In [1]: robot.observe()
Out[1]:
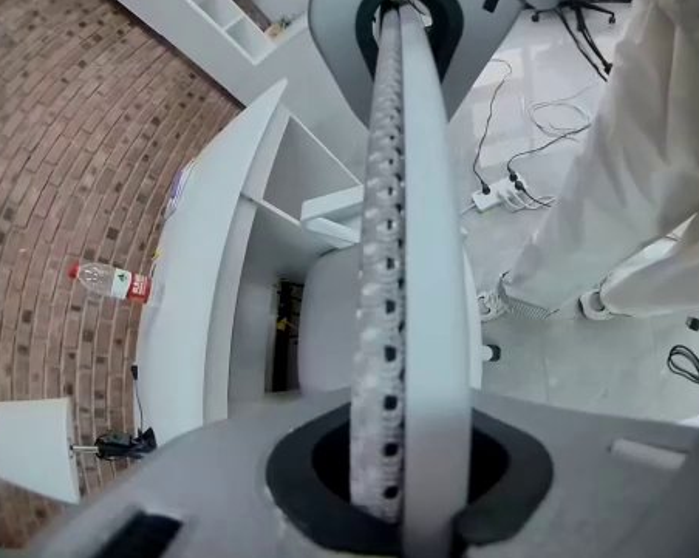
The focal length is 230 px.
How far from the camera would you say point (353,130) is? Approximately 1.306 m
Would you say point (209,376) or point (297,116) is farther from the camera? Point (297,116)
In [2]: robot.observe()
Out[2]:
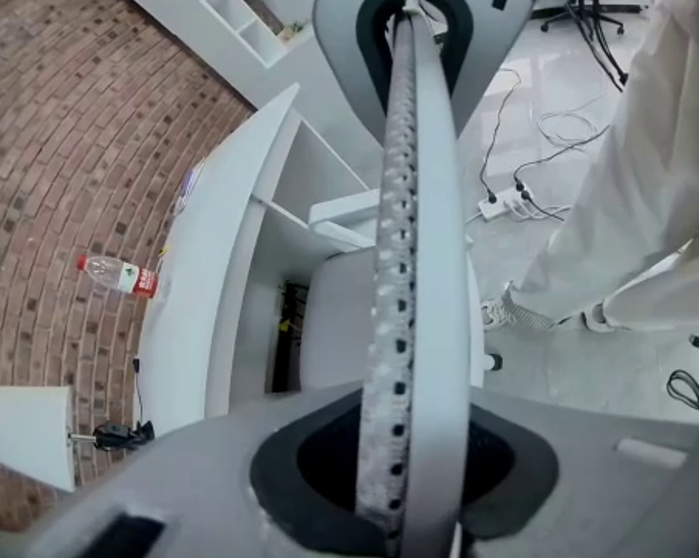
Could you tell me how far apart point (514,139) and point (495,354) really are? Approximately 0.988 m
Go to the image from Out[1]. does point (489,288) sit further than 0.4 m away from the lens Yes
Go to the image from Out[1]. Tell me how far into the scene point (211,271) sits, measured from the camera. Approximately 0.383 m
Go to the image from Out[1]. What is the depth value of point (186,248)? Approximately 0.508 m
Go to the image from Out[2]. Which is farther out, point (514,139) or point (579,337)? Point (514,139)
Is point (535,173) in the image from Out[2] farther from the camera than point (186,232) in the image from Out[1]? Yes
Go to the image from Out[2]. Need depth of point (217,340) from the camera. Approximately 0.410 m
